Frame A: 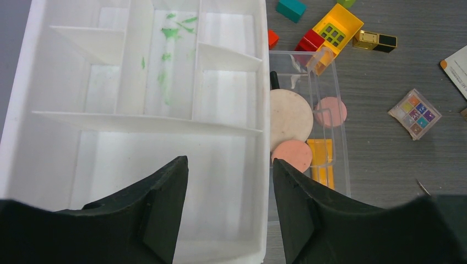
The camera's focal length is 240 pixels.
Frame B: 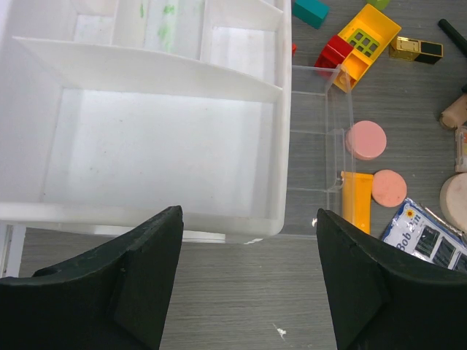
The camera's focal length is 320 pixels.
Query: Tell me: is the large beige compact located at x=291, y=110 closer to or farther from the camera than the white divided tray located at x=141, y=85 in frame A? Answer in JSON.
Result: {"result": "farther"}
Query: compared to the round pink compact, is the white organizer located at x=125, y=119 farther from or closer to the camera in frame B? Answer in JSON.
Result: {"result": "closer"}
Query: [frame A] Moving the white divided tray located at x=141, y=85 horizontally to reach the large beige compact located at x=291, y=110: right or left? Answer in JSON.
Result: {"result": "right"}
